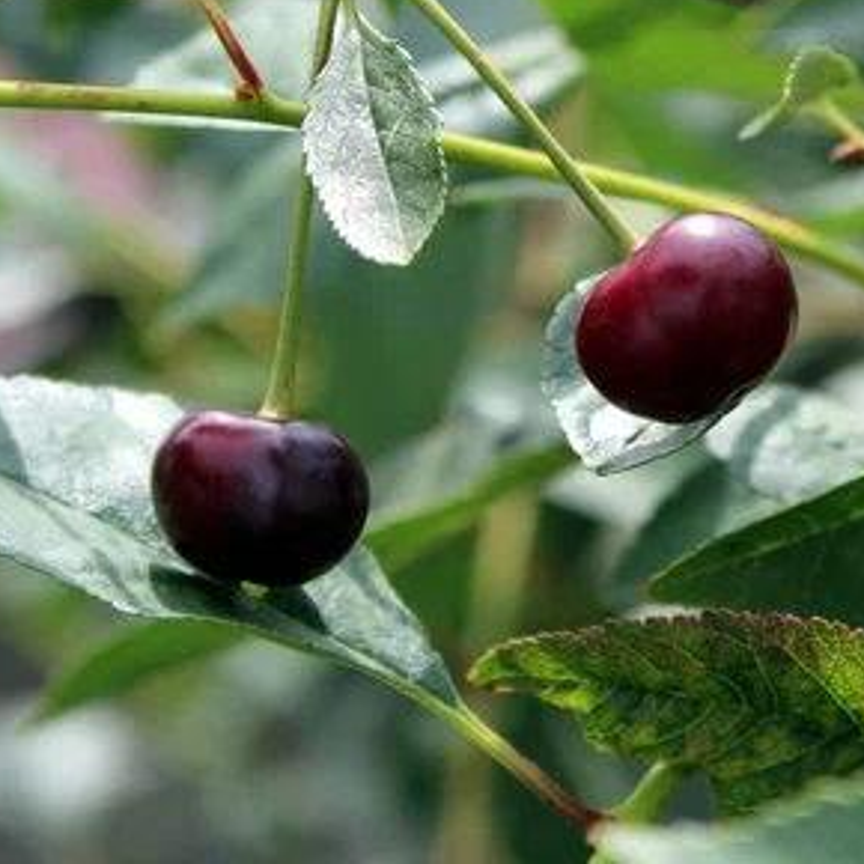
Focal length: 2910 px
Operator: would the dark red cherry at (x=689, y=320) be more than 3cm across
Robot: No.
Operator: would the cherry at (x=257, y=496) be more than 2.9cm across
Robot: No.
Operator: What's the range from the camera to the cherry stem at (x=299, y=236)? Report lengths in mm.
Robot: 266
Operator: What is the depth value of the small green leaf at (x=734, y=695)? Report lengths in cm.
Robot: 25.5
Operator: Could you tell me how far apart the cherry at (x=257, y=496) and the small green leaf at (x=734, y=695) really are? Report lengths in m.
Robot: 0.045
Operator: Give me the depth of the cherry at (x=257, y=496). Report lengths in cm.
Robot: 25.0
